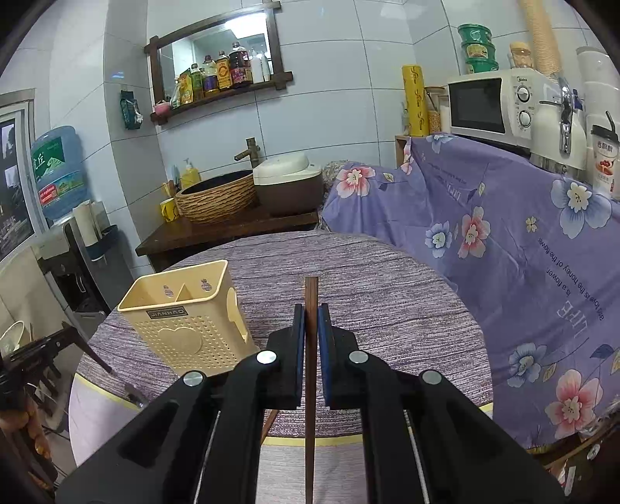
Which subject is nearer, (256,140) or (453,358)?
(453,358)

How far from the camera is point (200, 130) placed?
3.466ft

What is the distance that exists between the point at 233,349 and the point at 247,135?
1130mm

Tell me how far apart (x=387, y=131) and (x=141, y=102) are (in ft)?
4.450

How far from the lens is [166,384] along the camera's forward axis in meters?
0.279

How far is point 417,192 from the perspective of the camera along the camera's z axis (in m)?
0.834

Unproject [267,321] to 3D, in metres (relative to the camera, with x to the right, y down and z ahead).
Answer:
(-0.074, 0.121, 0.389)

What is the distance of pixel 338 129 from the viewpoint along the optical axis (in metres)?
1.122

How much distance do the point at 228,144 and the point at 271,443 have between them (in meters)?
1.257

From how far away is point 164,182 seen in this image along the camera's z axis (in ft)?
3.684

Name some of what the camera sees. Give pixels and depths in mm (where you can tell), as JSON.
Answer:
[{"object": "brown wooden chopstick", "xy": [311, 388]}, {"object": "holder", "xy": [186, 324], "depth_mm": 224}, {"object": "flowered purple cover", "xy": [523, 240]}]

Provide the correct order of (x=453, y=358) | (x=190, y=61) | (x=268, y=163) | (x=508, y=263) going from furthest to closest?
(x=190, y=61) > (x=268, y=163) > (x=508, y=263) > (x=453, y=358)

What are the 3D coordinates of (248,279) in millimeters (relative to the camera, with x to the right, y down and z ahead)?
(-136, 64, 509)

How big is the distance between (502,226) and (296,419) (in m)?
0.630

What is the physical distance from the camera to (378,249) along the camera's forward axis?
1.691 ft

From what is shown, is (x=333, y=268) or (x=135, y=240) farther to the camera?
(x=135, y=240)

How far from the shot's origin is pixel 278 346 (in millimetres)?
89

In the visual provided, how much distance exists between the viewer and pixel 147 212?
962mm
